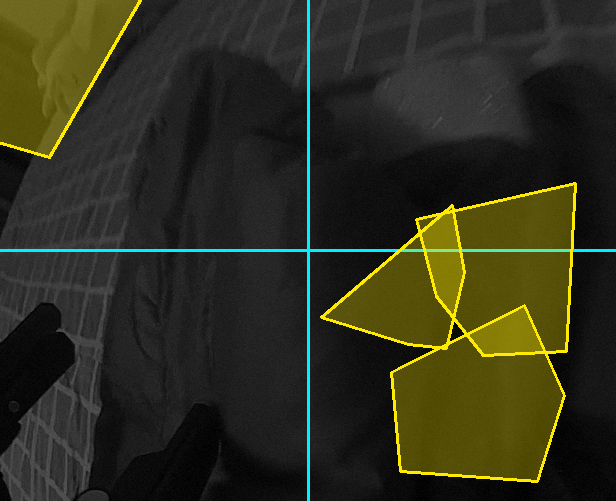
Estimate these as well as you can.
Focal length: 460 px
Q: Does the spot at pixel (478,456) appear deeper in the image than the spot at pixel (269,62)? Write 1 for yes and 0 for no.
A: 0
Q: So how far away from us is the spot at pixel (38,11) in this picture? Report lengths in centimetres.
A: 142.8
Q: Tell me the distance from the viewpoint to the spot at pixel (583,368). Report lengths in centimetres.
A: 9.7
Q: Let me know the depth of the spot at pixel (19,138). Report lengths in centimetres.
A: 206.7
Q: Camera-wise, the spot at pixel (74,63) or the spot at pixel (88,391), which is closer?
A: spot at pixel (88,391)
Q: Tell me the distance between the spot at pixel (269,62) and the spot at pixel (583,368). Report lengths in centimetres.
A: 34.9
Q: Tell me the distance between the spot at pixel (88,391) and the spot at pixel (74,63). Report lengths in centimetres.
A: 57.7
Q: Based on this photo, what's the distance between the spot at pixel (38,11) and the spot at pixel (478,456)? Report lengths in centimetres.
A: 205.7
